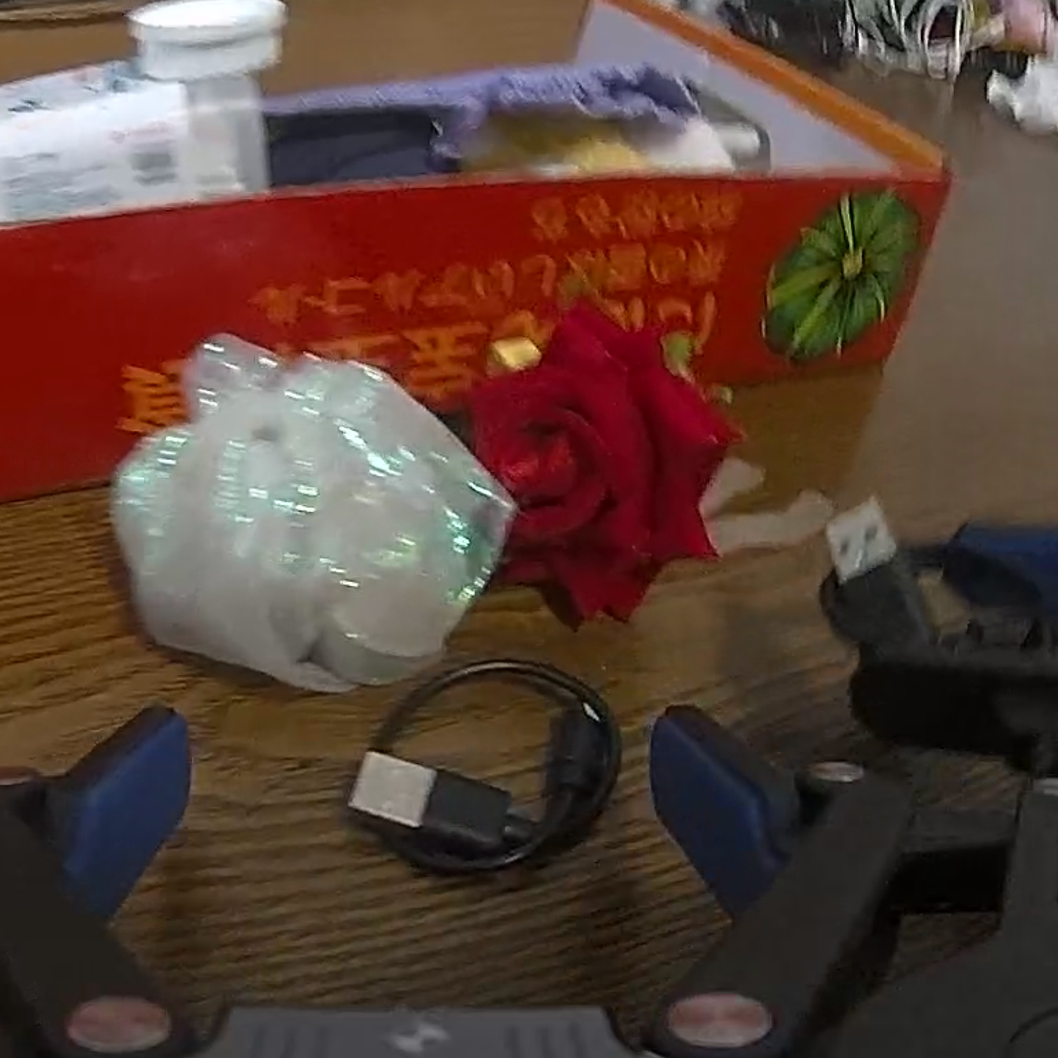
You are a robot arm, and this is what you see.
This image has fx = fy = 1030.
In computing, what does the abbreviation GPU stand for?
Graphics processing unit
How far into the scene is the crinkled iridescent wrapper ball seen at (294, 530), counting from the camera? Measure in inches.
6.3 in
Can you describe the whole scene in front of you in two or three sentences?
On a wooden surface, a shiny white iridescent object and a red artificial-looking rose sit in front of an open red box filled with assorted items. A coiled black USB cable lies between my two blue-tipped gripper fingers, and another USB cable is off to the right.
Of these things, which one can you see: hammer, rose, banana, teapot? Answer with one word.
Rose
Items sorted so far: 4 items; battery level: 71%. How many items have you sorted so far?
I have sorted 4 items so far.
Tell me the width of the crinkled iridescent wrapper ball seen at (294, 530) in the real world. Measure in inches.
2.7 in
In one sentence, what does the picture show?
It shows a wooden tabletop with a red flower, a shiny whitish object, black USB cables and an open red box, seen from between my gripper's fingers.
How far back from the lens is the purple cloth seen at (566, 98)? Measure in inches.
10.4 in
